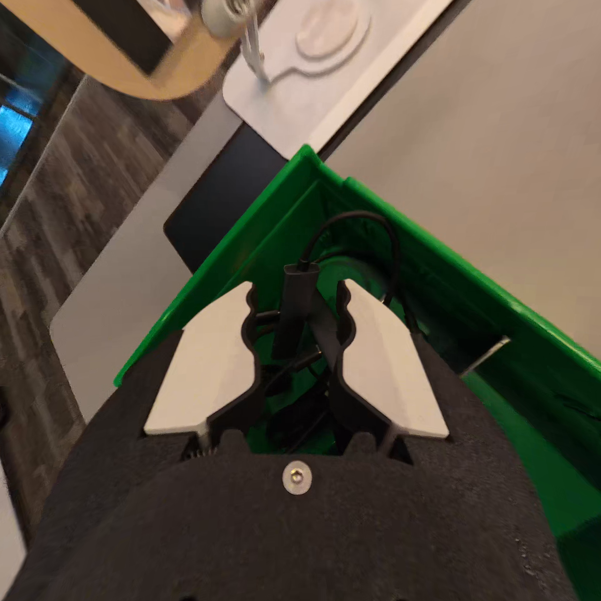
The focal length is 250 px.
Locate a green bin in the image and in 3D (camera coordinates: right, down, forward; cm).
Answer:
(439, 260), at (6.6, -1.9, 11.9)

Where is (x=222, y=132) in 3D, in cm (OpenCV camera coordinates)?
(-9.4, -20.0, 30.1)

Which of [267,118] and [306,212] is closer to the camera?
[306,212]

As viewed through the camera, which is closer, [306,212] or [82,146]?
[306,212]

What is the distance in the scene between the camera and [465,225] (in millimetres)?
199

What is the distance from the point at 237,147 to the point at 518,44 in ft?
0.852

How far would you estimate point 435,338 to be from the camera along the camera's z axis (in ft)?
0.655

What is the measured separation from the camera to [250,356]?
81 mm

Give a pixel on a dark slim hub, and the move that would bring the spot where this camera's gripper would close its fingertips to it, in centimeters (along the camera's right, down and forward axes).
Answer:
(291, 312), offset (-0.5, 1.6, 2.2)

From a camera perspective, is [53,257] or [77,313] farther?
[53,257]

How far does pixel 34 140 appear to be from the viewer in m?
1.988

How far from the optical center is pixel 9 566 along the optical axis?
1.489m

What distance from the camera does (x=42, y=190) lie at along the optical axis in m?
1.883

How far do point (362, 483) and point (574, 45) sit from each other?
12.49 inches

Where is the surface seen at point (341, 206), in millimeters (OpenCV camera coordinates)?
(28, -63, 169)

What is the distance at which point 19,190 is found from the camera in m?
2.026

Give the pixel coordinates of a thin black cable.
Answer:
(354, 216)

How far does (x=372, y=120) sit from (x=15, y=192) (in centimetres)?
308.2

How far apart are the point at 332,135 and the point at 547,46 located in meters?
0.166

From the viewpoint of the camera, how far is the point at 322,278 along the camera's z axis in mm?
240
